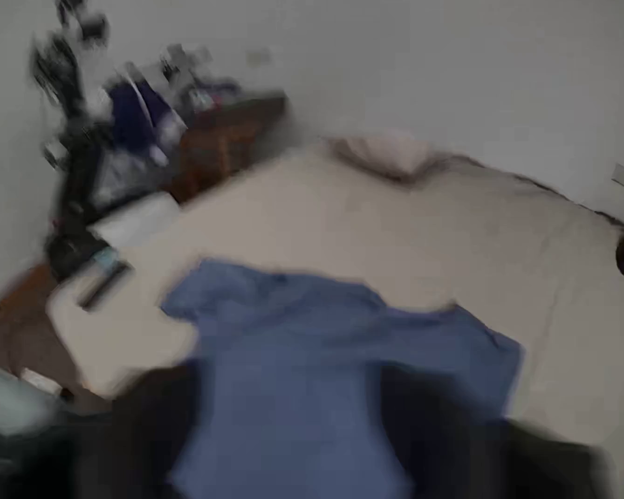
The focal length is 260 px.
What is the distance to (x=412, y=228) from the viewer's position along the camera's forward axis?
628 millimetres

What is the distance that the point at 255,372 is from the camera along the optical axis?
31.9 centimetres

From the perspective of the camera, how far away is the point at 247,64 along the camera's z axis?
4.443 feet

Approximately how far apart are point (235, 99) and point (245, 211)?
804 millimetres

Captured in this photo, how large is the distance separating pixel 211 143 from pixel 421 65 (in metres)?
1.069

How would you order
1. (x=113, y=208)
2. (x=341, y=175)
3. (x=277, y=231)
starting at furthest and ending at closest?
(x=113, y=208) > (x=341, y=175) > (x=277, y=231)

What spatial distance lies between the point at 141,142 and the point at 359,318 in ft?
3.018

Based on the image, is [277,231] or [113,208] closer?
[277,231]

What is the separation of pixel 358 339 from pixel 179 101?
124.1 cm

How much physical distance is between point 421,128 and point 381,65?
37.2 centimetres

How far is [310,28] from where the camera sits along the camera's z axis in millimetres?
1086

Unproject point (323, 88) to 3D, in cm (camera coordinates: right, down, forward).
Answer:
(7.7, -88.2, 128.6)

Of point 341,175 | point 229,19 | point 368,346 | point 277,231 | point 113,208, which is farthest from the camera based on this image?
point 229,19

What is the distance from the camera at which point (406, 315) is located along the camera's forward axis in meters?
0.410

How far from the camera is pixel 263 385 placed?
0.302 metres

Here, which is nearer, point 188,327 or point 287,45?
point 188,327

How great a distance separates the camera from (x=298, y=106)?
1.411 m

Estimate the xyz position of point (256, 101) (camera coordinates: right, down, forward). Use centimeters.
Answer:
(-27.5, -76.0, 119.9)

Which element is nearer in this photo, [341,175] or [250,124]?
[341,175]

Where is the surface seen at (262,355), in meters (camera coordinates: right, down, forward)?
(-0.067, 0.148, 0.344)

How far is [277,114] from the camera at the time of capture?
1.435m

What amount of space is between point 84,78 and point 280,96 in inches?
41.92

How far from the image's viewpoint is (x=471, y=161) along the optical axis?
1086 mm
